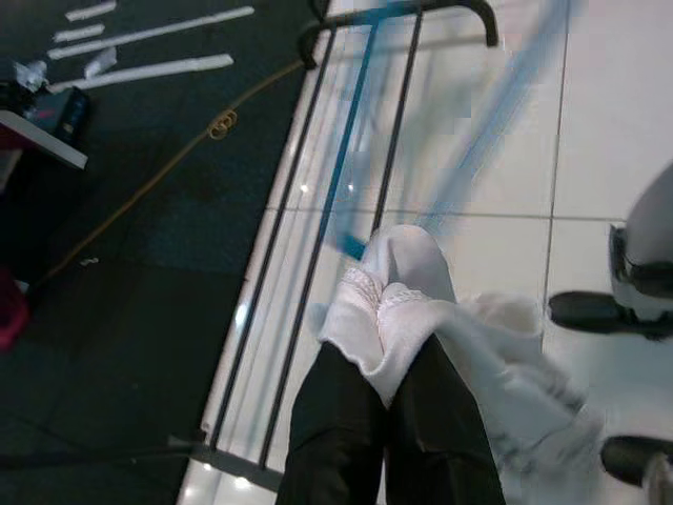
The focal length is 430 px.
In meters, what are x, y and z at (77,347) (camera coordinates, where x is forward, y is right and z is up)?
(1.092, -0.681, -0.243)

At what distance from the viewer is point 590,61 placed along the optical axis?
33.75 inches

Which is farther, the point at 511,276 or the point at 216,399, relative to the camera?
the point at 216,399

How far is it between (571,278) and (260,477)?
0.608 m

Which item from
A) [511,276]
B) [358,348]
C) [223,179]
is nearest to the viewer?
[358,348]

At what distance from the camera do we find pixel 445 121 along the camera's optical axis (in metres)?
0.934

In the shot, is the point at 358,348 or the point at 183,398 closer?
the point at 358,348

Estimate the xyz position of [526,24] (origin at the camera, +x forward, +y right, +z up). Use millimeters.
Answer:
(948, 414, 512)

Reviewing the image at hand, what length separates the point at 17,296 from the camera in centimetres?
117.8

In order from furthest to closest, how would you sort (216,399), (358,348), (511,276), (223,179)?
(223,179) → (216,399) → (511,276) → (358,348)

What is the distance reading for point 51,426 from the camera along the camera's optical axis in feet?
3.366

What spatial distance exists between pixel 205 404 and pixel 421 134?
2.461ft

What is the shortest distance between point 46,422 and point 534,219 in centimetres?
120.4

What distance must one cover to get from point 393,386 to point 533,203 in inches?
32.05

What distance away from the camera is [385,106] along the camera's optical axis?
1019mm

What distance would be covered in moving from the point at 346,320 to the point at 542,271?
749mm

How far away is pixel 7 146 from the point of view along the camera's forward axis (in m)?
1.053

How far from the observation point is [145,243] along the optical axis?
1136 mm

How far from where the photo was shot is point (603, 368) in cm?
64.8

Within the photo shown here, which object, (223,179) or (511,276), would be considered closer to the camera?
(511,276)

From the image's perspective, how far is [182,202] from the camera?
44.87 inches

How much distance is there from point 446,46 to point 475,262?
55.7 centimetres

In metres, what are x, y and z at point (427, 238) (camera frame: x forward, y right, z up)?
(0.138, 0.028, 0.005)
